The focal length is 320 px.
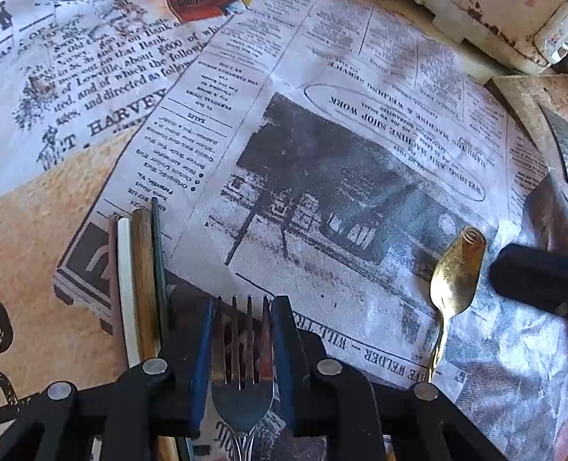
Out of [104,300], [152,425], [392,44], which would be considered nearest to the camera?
[152,425]

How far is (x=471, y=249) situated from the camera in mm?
152

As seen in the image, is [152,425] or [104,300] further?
[104,300]

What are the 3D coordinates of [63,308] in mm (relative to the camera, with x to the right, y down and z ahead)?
(-97, 36, 113)

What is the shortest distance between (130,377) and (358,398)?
2.31 inches

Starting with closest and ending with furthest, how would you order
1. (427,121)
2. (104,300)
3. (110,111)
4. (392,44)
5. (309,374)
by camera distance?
(309,374)
(104,300)
(110,111)
(427,121)
(392,44)

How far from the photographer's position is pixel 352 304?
14.2 centimetres

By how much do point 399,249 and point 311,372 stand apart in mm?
95

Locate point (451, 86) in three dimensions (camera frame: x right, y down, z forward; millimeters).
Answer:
(138, -112, 210)

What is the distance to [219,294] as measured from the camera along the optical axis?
0.130 m

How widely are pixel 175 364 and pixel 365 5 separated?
0.990 feet

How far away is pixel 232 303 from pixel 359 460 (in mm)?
89

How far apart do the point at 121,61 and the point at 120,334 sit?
0.522ft

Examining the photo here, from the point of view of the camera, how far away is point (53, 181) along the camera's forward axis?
12.8 cm

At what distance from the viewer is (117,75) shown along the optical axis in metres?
0.154

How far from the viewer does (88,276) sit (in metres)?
0.120

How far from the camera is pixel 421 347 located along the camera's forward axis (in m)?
0.144

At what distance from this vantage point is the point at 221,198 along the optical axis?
0.470 feet

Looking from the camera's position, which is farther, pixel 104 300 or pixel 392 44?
pixel 392 44

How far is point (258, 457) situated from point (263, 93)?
0.606ft

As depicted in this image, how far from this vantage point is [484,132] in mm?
205

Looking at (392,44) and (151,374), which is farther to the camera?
(392,44)

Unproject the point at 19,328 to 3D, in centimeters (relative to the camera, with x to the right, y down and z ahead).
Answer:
(-12.1, 4.7, 10.4)
